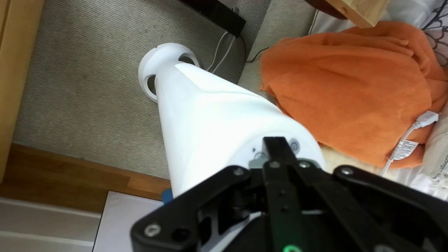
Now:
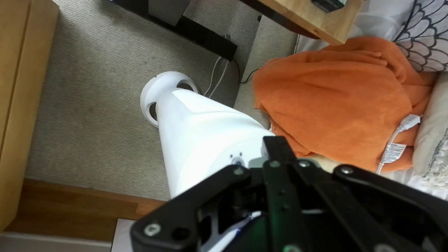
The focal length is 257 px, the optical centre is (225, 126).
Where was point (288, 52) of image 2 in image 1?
[302, 32]
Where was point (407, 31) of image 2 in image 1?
[439, 19]
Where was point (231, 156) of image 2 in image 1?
[250, 150]
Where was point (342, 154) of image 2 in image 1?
[351, 148]
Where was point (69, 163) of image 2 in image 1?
[60, 131]
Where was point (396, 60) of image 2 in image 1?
[423, 50]
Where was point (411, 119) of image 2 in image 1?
[429, 116]
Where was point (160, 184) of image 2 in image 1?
[154, 160]
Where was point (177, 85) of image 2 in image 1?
[179, 58]
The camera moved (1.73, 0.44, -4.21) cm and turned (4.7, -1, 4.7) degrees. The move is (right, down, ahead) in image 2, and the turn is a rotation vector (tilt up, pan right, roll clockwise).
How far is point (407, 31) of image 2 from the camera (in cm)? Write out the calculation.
Same point in image 1: (439, 19)
Lens distortion: small
Corrected for the turn = (439, 19) rotated by (-4.7, 1, -4.7) degrees = (431, 25)
Parallax in x = 431 − 407 = 24 px
Pixels from centre = 431 − 225 = 206 px
Depth = (focal length × move right − pixels from centre × move ahead) / parallax = (257 × 1.73 − 206 × (-4.21)) / 24 = (444.61 − (-867.26)) / 24 = 1311.87 / 24 = 54.7 cm
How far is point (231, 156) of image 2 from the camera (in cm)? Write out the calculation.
Same point in image 1: (250, 150)
Lens distortion: small
Corrected for the turn = (250, 150) rotated by (-4.7, 1, -4.7) degrees = (258, 169)
Parallax in x = 258 − 231 = 27 px
Pixels from centre = 258 − 225 = 33 px
Depth = (focal length × move right − pixels from centre × move ahead) / parallax = (257 × 1.73 − 33 × (-4.21)) / 27 = (444.61 − (-138.93)) / 27 = 583.54 / 27 = 21.6 cm
